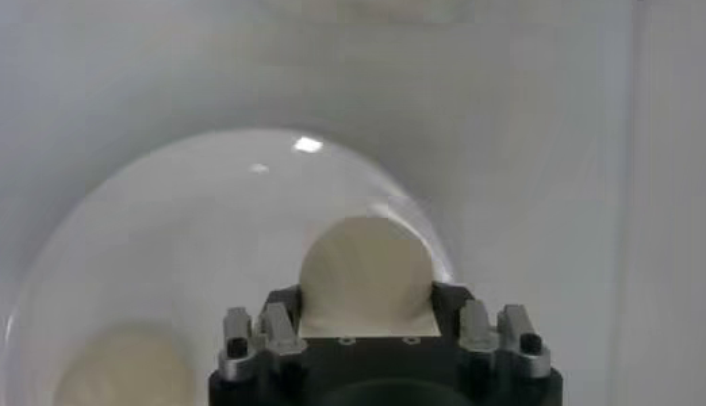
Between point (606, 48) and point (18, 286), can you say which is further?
point (606, 48)

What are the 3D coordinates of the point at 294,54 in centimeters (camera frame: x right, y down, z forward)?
(-4.6, -11.4, 34.1)

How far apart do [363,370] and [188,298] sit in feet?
0.68

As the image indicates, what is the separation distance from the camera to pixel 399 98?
1.208 feet

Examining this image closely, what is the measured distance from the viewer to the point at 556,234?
418 mm

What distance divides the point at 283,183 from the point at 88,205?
125 millimetres

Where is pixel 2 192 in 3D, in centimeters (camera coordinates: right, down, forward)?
(-22.8, -0.7, 28.4)

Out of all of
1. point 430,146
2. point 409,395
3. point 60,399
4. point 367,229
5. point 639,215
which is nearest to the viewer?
point 409,395

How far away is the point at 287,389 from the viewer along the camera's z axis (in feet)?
0.46

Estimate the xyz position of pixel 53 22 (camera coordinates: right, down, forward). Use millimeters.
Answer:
(-201, -121, 291)

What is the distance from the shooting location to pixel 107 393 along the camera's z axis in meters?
0.30

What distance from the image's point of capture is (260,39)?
13.12 inches

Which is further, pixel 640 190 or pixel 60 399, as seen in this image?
pixel 640 190

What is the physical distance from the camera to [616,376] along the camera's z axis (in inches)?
17.34

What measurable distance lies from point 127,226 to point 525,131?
337 mm

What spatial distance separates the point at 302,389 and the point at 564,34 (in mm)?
415

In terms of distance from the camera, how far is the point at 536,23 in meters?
0.41

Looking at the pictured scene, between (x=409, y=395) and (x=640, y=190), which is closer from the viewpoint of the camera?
(x=409, y=395)

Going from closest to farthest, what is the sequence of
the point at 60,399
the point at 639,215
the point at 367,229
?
the point at 367,229 < the point at 60,399 < the point at 639,215

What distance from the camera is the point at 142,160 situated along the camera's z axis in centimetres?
28.1

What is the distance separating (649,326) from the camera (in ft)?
1.36

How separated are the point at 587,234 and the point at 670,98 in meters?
0.15

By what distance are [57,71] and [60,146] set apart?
51 mm
